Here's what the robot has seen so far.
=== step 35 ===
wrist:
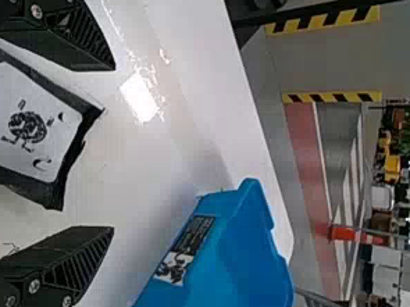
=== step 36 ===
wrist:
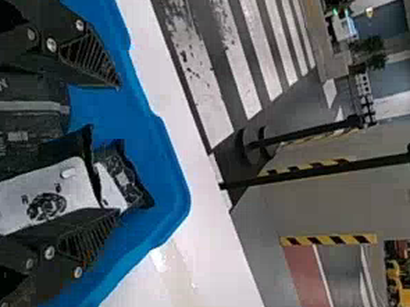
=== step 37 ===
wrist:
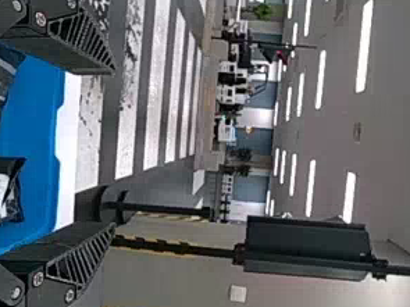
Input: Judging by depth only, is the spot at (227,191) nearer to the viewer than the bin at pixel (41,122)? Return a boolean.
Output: false
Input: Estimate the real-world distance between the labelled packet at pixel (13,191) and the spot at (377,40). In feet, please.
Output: 14.7 feet
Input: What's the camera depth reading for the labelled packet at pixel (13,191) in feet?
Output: 1.5 feet
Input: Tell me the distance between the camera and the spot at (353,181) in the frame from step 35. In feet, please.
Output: 20.1 feet
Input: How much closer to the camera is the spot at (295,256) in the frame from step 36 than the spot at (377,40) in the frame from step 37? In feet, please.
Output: 2.5 feet
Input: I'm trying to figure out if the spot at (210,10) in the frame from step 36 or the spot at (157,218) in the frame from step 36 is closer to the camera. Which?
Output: the spot at (157,218) in the frame from step 36
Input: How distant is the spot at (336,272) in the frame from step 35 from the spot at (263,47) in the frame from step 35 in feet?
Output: 15.5 feet
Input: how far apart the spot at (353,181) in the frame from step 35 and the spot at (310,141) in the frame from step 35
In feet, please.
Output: 10.6 feet
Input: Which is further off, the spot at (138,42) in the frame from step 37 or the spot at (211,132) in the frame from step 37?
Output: the spot at (211,132) in the frame from step 37
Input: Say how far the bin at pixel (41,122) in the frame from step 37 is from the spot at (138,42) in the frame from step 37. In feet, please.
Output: 8.7 feet
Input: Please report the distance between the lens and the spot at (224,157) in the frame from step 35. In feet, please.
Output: 1.5 feet
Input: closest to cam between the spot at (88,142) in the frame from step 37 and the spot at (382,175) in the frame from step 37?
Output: the spot at (88,142) in the frame from step 37
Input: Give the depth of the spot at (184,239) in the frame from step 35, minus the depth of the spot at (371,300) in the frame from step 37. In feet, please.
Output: -6.4 feet
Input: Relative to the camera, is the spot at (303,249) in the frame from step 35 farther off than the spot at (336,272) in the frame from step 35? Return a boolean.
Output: false
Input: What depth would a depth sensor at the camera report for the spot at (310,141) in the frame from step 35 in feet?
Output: 11.7 feet
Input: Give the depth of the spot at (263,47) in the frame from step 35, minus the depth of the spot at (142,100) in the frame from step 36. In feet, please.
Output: 6.3 feet
